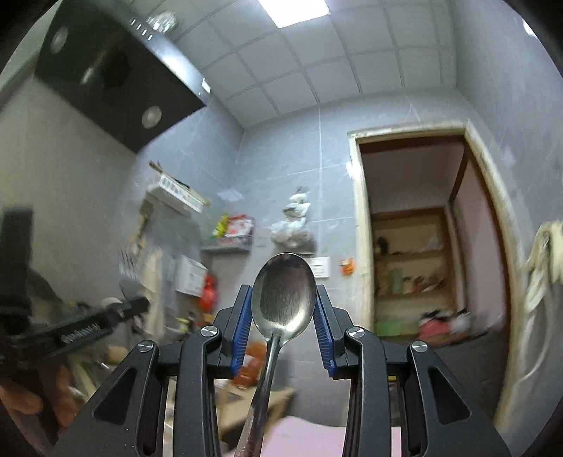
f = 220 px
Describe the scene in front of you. A metal spoon is held upright near the tips of your blue-and-black gripper fingers, in a room with grey tiled walls. Behind it, a tall doorway with a pale frame opens toward shelves holding various items, and a bright light panel is set in the tiled ceiling. On the left are a dark hood-like fixture, a small wall shelf with colourful items, and part of a hand beside a blurry black device.
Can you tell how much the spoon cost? No, I can't tell its price from a photo.
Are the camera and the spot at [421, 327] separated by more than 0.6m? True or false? true
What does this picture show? It shows a gripper with blue-edged fingers and a shiny metal spoon between them, in a cluttered room with grey tiled walls and an open doorway.
